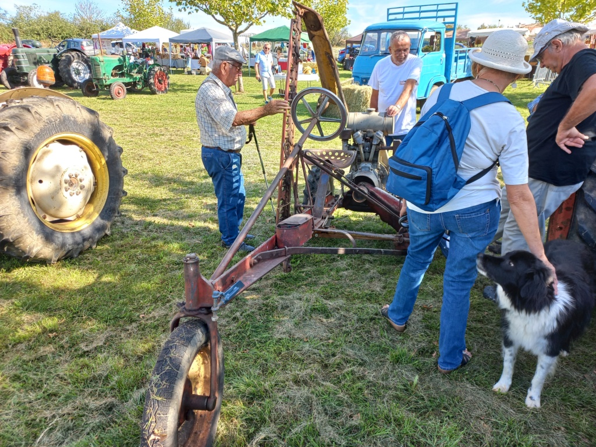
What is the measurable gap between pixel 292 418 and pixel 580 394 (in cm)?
184

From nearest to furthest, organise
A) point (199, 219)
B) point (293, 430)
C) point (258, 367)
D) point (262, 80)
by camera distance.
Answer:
point (293, 430)
point (258, 367)
point (199, 219)
point (262, 80)

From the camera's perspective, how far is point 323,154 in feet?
14.4

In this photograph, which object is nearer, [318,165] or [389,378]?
[389,378]

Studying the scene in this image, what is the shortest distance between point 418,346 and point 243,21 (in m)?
20.7

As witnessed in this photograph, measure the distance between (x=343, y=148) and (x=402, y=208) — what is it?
1.41 m

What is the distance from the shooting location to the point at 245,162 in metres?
7.69

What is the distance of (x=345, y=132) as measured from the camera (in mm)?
4445

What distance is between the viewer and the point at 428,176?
2217 millimetres

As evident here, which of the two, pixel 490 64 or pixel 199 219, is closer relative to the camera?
pixel 490 64

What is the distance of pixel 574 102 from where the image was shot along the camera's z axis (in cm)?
274

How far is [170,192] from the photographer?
6.21m

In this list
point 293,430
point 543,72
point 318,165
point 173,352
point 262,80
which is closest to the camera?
point 173,352

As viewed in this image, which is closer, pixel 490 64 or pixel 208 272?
pixel 490 64

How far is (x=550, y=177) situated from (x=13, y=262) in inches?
191

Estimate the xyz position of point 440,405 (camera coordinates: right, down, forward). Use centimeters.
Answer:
(88, 113, 250)

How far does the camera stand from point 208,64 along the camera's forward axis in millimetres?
26859

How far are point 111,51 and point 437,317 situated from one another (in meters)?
23.4

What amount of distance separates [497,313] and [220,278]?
95.9 inches

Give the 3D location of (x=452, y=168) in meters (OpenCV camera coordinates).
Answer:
(0.84, -0.30, 2.20)

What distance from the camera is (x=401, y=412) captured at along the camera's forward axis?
2.43 meters

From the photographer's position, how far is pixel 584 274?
2.59m

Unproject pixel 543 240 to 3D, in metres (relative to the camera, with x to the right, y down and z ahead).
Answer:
(2.49, 0.17, 4.07)
